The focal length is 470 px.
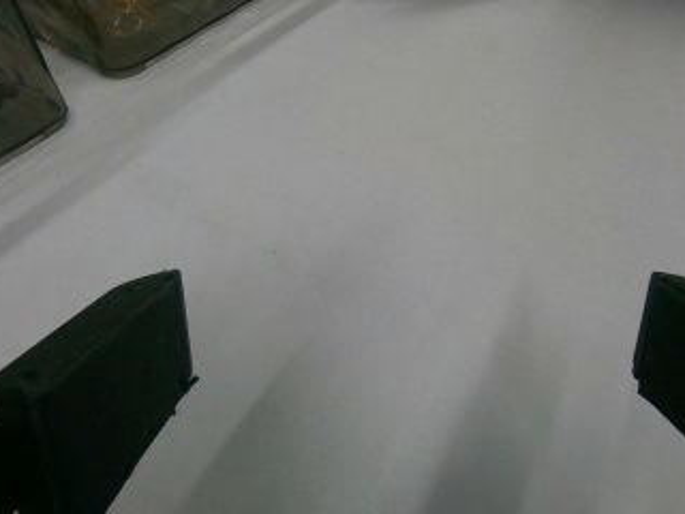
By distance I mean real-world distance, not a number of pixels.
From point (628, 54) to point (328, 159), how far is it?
18.3cm

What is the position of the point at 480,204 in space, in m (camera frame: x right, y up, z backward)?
(0.050, 0.019, -0.165)

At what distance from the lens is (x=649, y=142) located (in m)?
0.194

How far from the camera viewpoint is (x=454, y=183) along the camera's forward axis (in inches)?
6.72

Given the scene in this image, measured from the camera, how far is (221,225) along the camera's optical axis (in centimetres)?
15.2

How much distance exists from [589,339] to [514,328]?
23 millimetres

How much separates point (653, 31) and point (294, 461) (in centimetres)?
29.6

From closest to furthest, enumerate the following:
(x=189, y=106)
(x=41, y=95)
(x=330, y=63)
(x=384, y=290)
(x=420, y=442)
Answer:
(x=420, y=442)
(x=384, y=290)
(x=41, y=95)
(x=189, y=106)
(x=330, y=63)

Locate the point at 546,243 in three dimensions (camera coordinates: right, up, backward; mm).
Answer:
(71, 5, -157)

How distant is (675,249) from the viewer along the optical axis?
0.522 feet

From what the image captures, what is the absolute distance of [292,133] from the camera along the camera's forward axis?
180mm

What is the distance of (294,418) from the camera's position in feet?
0.386

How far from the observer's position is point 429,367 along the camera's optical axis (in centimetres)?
12.8

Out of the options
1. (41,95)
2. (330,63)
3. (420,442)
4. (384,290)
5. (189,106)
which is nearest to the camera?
(420,442)

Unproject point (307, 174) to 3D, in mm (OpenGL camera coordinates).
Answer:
(-12, 30, -168)

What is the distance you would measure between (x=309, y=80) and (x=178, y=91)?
0.175 feet

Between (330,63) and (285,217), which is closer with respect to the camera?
(285,217)

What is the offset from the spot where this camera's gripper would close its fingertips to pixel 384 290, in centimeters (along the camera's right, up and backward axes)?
(-0.4, -0.3, -2.9)

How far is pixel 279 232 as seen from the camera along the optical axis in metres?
0.152

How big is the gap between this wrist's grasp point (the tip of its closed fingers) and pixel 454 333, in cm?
3.1

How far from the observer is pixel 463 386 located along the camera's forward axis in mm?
125

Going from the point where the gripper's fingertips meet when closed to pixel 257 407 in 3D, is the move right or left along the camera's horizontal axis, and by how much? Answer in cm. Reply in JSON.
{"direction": "left", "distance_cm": 3.8}

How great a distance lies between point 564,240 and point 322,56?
0.437 ft

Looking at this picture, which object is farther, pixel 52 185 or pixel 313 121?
pixel 313 121

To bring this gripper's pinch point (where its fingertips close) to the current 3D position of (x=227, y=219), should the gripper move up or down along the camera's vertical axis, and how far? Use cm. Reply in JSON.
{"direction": "up", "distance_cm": 2.0}

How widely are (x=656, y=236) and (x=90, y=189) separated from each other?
198 millimetres
